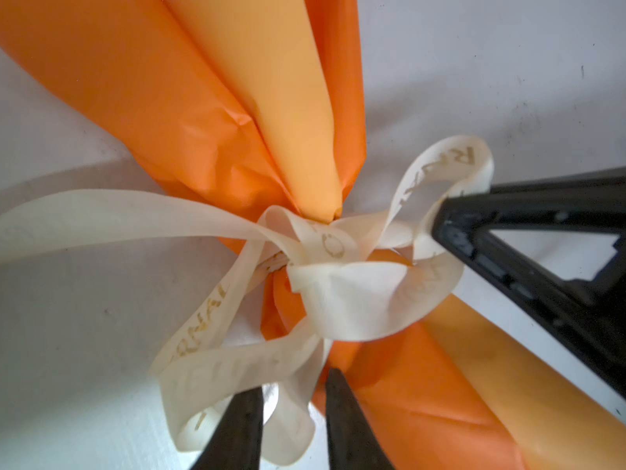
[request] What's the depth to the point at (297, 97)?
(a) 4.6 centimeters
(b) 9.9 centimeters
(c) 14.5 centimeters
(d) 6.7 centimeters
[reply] (b)
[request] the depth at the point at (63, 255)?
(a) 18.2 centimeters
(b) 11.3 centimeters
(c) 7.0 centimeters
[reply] (b)
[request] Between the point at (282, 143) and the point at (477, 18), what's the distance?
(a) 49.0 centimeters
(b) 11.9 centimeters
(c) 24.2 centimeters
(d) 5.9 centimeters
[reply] (c)
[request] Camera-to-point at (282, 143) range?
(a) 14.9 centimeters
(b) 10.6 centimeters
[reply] (b)
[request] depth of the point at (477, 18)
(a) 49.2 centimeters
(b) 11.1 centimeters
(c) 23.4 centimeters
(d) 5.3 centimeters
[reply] (c)
